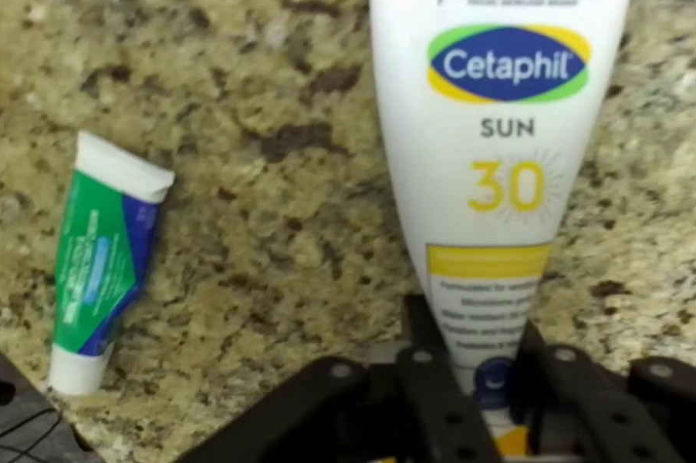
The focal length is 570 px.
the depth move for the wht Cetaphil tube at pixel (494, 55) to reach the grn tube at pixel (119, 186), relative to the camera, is farther
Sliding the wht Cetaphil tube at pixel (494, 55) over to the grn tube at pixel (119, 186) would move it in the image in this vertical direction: down.
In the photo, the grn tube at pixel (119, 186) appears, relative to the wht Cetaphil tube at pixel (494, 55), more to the left.
